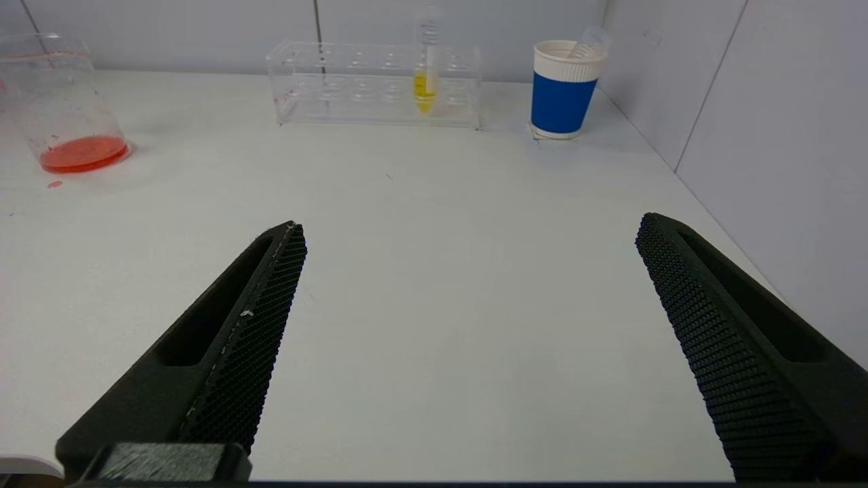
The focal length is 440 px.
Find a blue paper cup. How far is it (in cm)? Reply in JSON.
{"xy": [565, 75], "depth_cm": 45.3}
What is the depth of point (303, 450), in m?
0.215
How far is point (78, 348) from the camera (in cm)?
25.7
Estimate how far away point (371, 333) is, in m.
0.274
